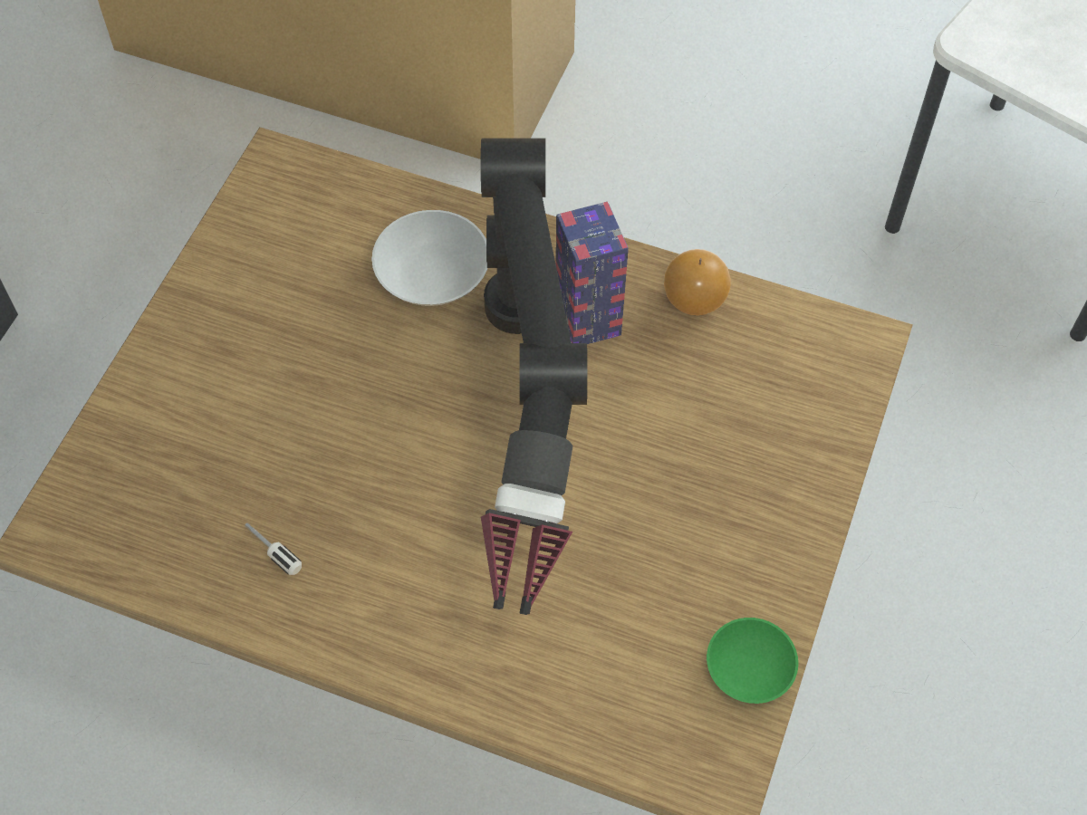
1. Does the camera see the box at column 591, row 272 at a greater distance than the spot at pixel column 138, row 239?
nope
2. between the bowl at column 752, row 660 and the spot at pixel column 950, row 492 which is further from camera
the spot at pixel column 950, row 492
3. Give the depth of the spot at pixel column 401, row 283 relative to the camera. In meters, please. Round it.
approximately 2.0 m
